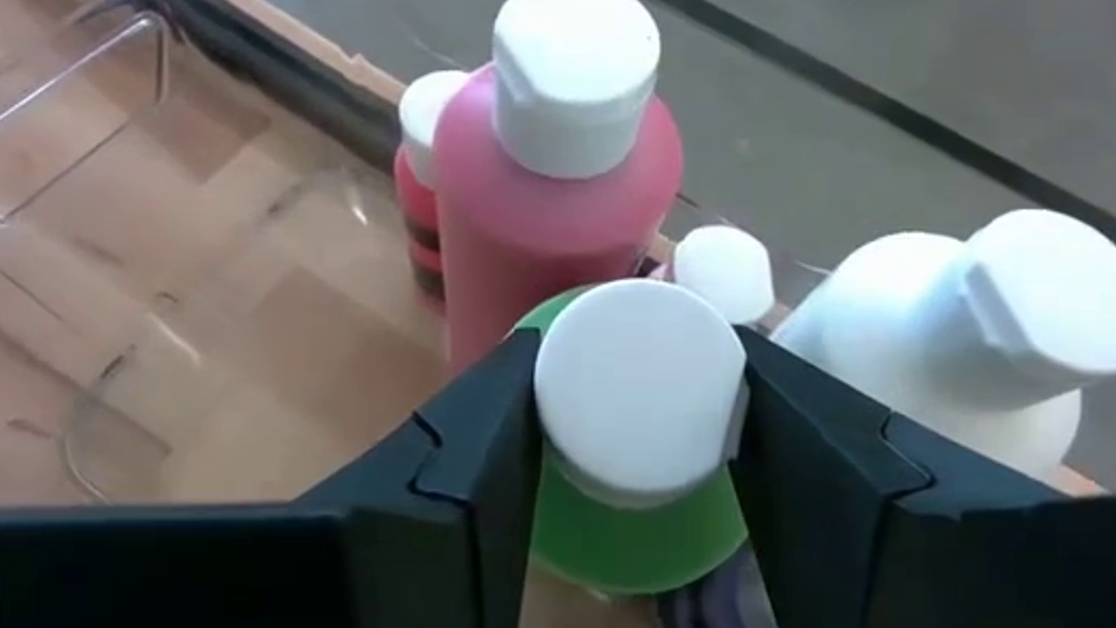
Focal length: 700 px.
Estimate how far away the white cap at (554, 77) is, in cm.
11.1
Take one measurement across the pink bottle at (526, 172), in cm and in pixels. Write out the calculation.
True size ~ 4.7 cm
Endpoints: (437, 180), (682, 160)
Size in pixels = sqrt((682 - 437)**2 + (180 - 160)**2) = 246 px
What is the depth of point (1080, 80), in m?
1.63
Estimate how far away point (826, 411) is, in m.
0.08
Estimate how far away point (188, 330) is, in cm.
24.8
